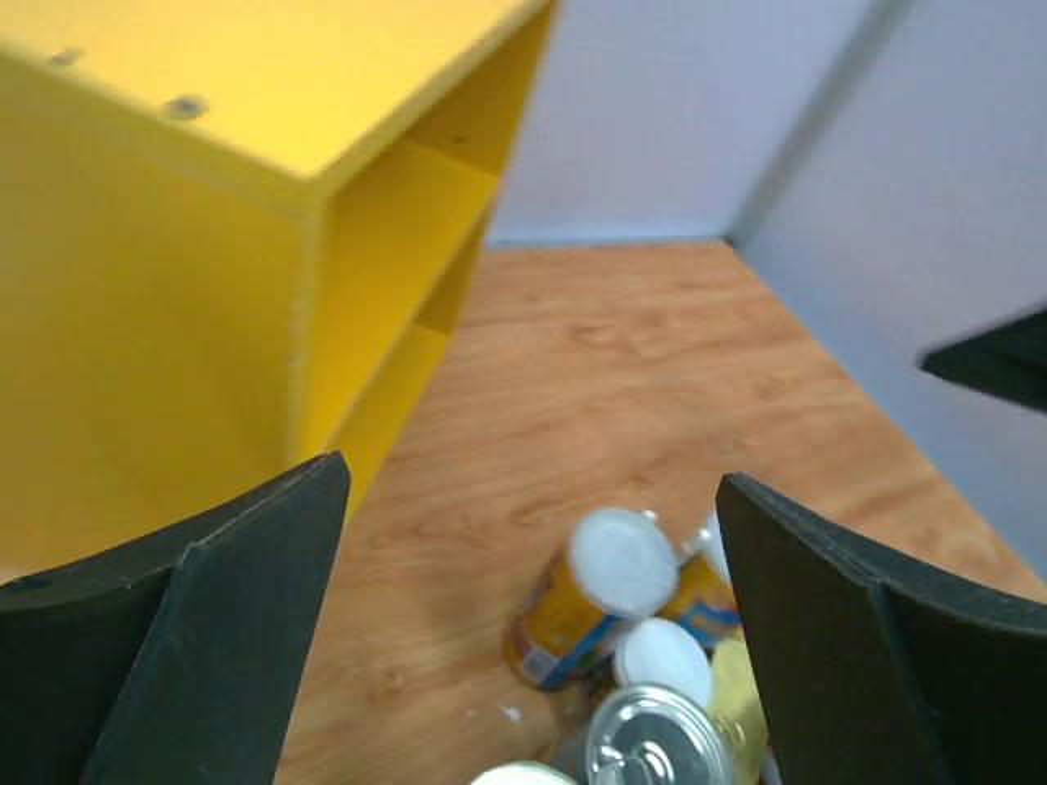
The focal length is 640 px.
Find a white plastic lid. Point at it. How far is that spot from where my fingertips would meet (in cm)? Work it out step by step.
Where the fingertips would meet: pixel (530, 478), depth ≈ 14.9 cm
White plastic lid: pixel (619, 555), depth ≈ 36.6 cm
Forward = object depth - fingertip depth = 36.6 - 14.9 = 21.7 cm
Right of the fingertips ≈ 5.0 cm
Down from the fingertips ≈ 7.1 cm
Distance = √(forward² + right² + down²) = √(21.7² + 5.0² + 7.1²) = 23.4 cm
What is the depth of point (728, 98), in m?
0.809
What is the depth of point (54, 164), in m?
0.171
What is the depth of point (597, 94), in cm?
71.1
